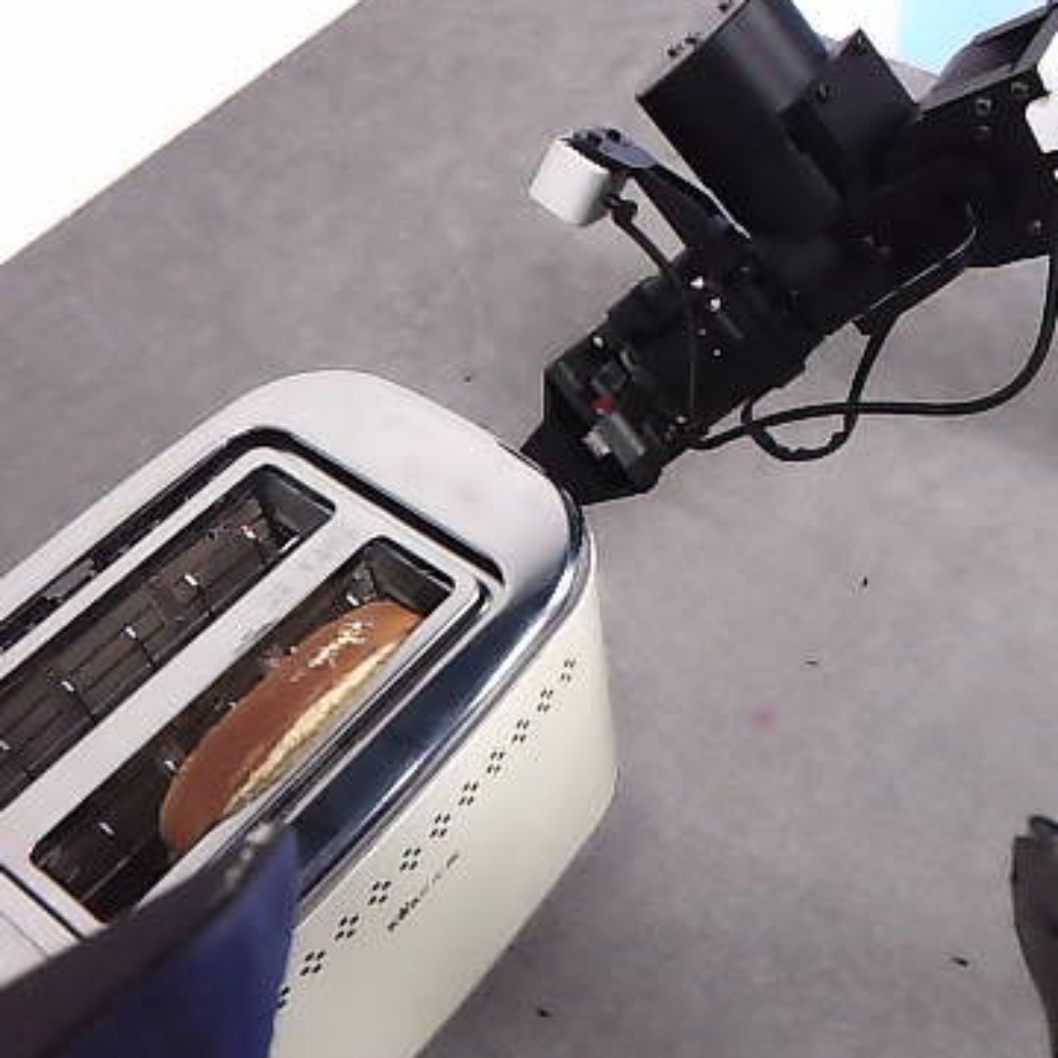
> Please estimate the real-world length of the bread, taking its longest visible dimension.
99 mm
